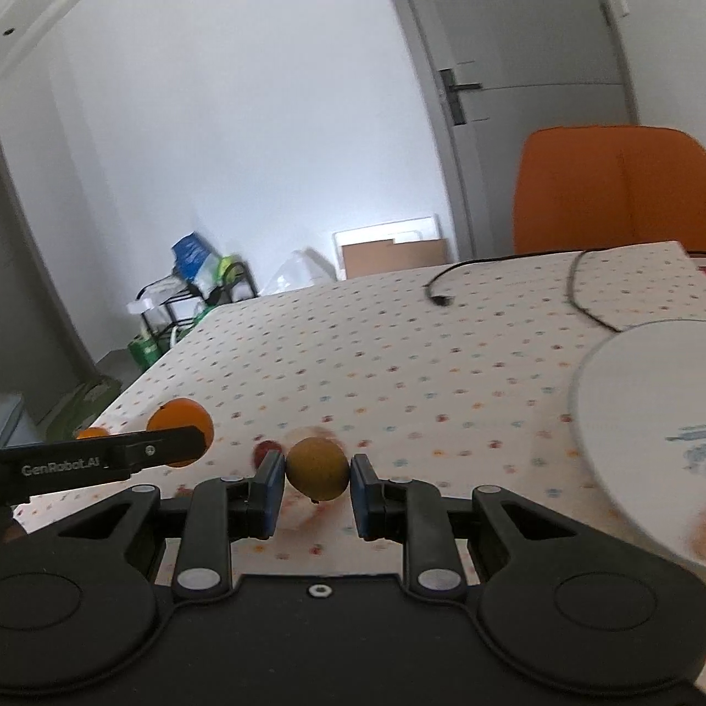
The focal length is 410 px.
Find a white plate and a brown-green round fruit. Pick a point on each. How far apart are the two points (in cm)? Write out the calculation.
White plate: pixel (660, 395), depth ≈ 20.3 cm
Brown-green round fruit: pixel (315, 462), depth ≈ 12.6 cm
Difference in the image plane ≈ 22.7 cm
Depth difference = 20.3 - 12.6 = 7.7 cm
Distance = √(difference in the image plane² + depth difference²) = √(22.7² + 7.7²) = 24.0 cm
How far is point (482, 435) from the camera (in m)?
0.25
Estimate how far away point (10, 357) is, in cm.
201.8
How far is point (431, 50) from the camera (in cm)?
118.4
